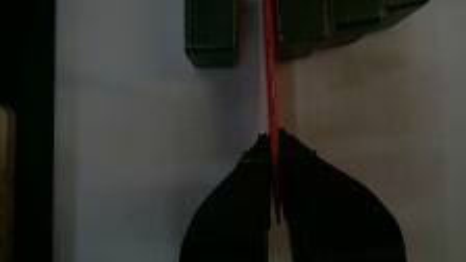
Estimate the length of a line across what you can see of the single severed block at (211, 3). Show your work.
Physical size ≈ 1.8 cm
Edge pixels: (186, 3), (234, 3)
Size in pixels = 234 - 186 = 48 px
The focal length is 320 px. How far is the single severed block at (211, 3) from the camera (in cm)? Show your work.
Depth = focal length · physical size / size in pixels = 320 · 1.8 / 48 = 12.0 cm
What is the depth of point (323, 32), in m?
0.123
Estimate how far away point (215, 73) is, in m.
0.153
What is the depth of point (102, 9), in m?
0.150
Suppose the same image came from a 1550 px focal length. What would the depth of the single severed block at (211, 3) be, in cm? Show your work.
Depth = focal length · physical size / size in pixels = 1550 · 1.8 / 48 = 58.1 cm
